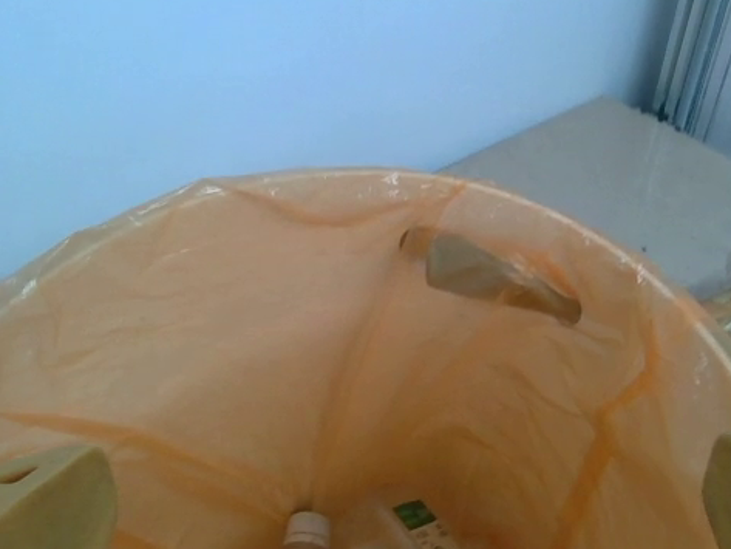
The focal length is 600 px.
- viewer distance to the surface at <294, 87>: 599 millimetres
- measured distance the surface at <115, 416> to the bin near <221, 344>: 57 millimetres
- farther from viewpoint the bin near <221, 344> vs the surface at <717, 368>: the bin near <221, 344>
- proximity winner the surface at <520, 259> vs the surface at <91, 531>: the surface at <91, 531>
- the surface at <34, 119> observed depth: 501 millimetres
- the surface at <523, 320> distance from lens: 260 millimetres
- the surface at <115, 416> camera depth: 278 millimetres
